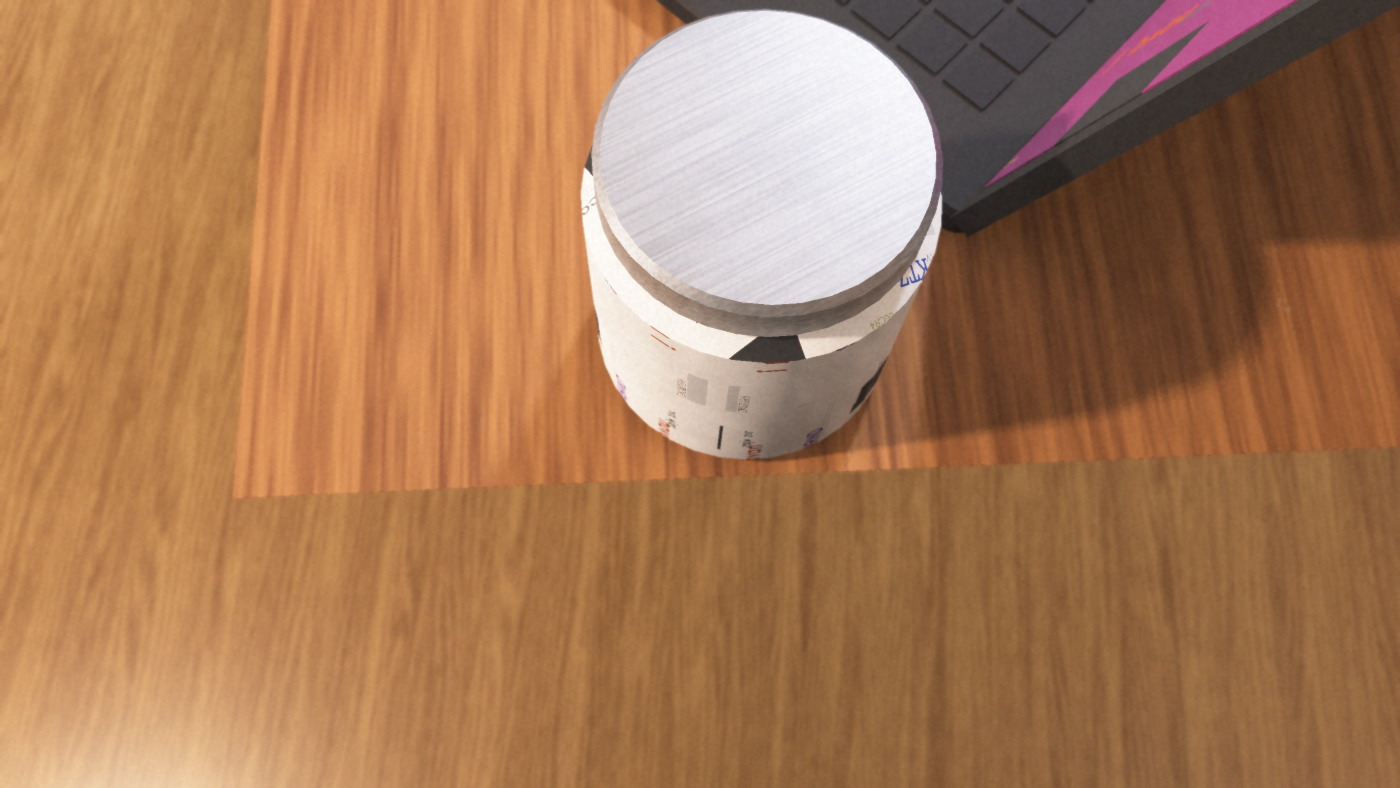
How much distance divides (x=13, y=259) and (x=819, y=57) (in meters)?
1.306

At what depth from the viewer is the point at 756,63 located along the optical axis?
0.286 m

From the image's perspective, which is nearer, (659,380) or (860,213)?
(860,213)

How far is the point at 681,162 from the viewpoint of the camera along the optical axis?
0.276 metres

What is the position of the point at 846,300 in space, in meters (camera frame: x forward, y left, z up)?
(0.268, -0.032, 0.020)

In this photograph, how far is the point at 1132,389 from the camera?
0.369 m

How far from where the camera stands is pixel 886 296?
0.284 metres

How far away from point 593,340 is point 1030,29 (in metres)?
0.173

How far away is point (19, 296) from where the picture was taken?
132.4cm

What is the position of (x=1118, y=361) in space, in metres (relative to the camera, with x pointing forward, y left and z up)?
(0.372, -0.126, 0.010)

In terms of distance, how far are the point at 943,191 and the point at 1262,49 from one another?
0.136m

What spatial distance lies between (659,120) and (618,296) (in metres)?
0.041

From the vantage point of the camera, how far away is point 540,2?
411mm

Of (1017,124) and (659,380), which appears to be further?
(1017,124)

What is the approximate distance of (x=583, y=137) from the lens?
39.4cm

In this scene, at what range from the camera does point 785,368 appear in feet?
0.939

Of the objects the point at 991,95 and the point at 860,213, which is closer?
the point at 860,213

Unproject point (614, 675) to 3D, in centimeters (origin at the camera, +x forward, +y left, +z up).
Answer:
(120.3, 8.3, -27.4)

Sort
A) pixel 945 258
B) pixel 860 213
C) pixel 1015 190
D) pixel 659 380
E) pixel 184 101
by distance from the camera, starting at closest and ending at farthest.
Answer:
pixel 860 213 < pixel 659 380 < pixel 1015 190 < pixel 945 258 < pixel 184 101

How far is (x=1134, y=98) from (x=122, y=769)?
1.161 m

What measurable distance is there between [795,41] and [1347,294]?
0.207 m

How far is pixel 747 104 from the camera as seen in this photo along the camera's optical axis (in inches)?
11.10

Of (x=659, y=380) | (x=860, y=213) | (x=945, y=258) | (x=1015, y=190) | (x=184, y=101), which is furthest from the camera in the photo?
(x=184, y=101)
